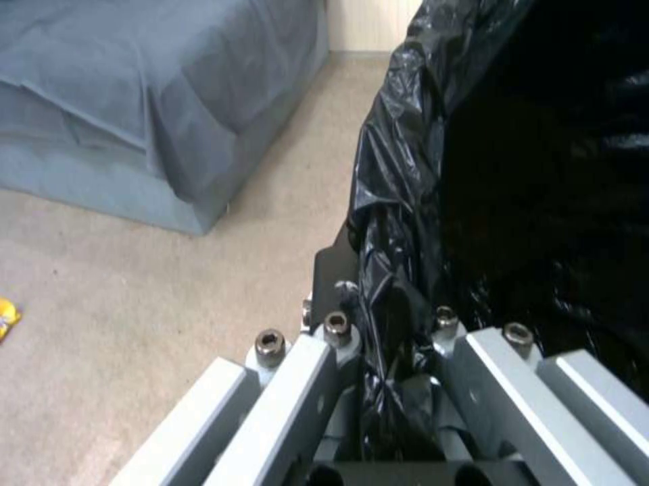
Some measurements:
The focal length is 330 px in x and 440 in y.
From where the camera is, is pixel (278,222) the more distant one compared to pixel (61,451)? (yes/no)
yes
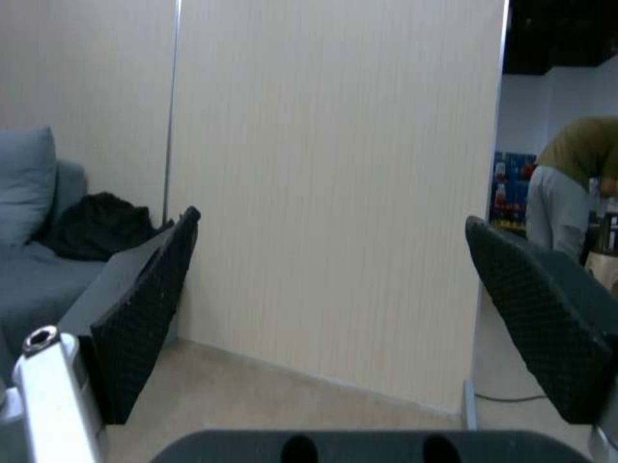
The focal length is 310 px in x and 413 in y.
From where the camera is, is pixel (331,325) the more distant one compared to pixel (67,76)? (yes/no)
no
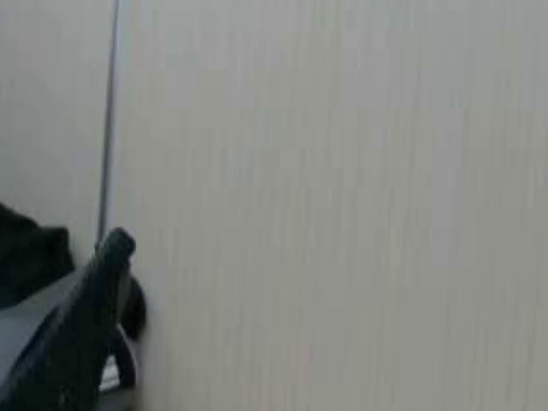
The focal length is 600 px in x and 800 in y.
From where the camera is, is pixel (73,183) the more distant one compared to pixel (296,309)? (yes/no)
yes
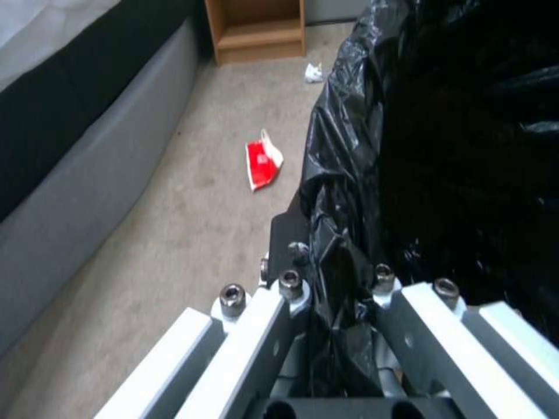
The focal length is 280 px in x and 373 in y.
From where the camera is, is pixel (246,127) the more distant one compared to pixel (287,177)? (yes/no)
yes
